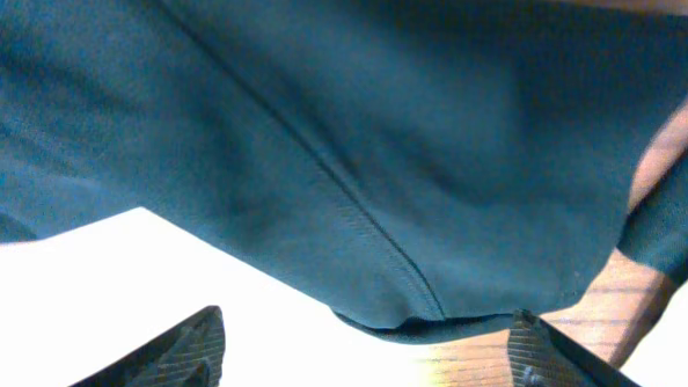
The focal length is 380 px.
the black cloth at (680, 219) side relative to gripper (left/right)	right
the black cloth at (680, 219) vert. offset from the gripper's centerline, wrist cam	0.6 cm up
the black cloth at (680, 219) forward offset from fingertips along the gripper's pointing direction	5.4 cm
